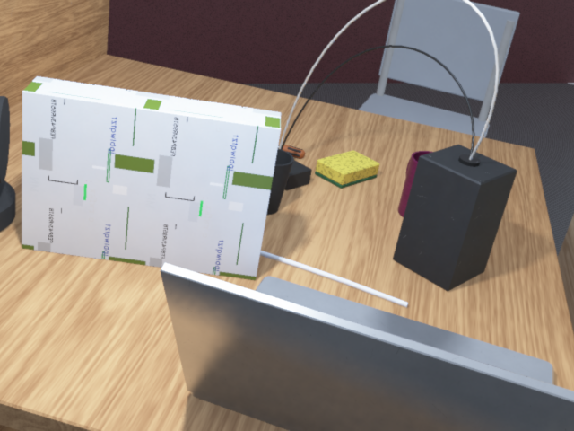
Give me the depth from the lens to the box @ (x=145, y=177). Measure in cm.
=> 89.2 cm.
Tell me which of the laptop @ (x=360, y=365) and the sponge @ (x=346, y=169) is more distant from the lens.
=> That would be the sponge.
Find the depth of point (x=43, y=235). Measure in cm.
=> Point (x=43, y=235) sits about 92.7 cm away.
